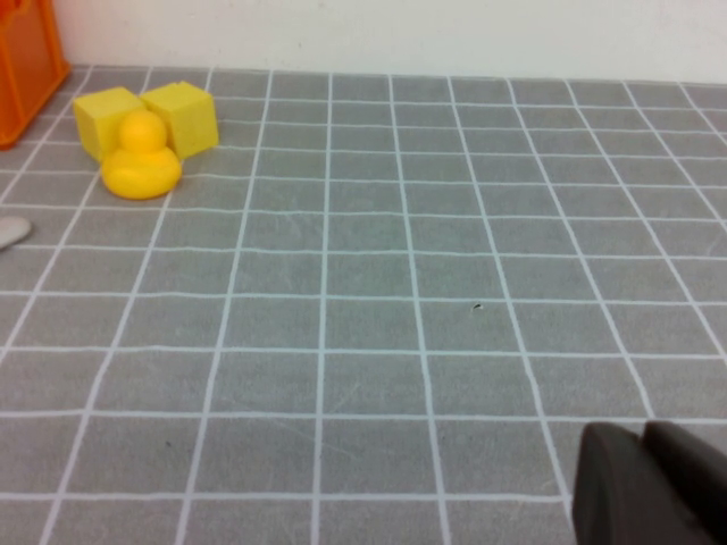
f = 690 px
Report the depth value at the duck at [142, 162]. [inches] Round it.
16 in
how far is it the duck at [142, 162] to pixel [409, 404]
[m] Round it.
0.22 m
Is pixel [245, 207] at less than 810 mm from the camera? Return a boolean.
true
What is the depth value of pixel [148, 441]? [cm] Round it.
29 cm
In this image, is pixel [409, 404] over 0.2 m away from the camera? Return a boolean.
true
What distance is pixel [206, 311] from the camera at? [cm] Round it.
35 cm
